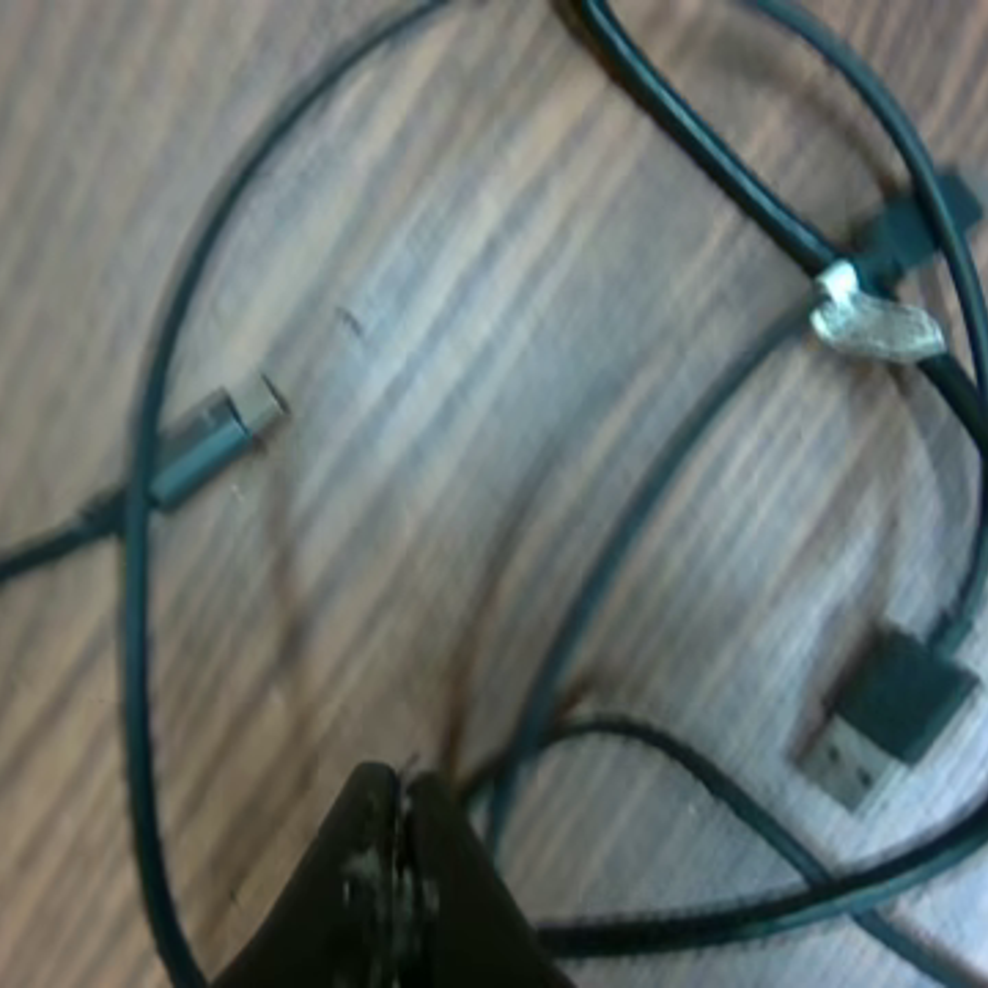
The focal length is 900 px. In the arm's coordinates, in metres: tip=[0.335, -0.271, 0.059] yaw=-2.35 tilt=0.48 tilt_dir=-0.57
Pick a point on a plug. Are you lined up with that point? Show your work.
Plug: pixel (904, 690)
Going straight down, the gripper lands at: (442, 690)
Error right in the picture ≈ 0.075 m
Error up in the picture ≈ 0.004 m
Picture right, in the arm's axes = (cos(yaw), sin(yaw)) = (cos(-2.35), sin(-2.35)) = (-0.703, -0.711)
Picture up, in the arm's axes = (-sin(yaw), cos(yaw)) = (0.711, -0.703)
Move = error right × picture right + error up × picture up = 0.075 × (-0.703, -0.711) + 0.004 × (0.711, -0.703) = (-0.050, -0.056) m
Target = tip + move = (0.335, -0.271) + (-0.050, -0.056) = (0.285, -0.327) m
Distance to move = √((-0.050)² + (-0.056)²) = 0.075 m
Lined up (within 0.02 m)? 0.075 ≥ 0.02, so no
